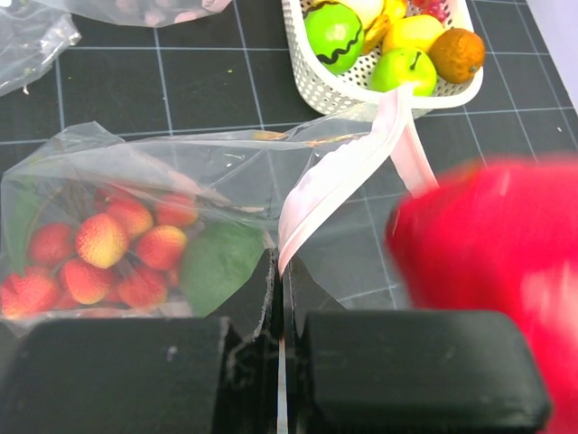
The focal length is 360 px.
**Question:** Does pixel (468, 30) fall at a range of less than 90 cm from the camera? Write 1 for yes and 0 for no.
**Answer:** 1

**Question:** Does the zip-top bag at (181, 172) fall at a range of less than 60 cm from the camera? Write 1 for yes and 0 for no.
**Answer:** 1

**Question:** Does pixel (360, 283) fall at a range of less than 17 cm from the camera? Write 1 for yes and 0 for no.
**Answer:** 0

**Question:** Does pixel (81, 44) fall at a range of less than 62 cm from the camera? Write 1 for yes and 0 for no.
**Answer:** 1

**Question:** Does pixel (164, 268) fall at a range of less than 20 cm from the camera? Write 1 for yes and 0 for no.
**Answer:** 0

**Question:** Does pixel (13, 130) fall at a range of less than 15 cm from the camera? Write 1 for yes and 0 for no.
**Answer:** 0

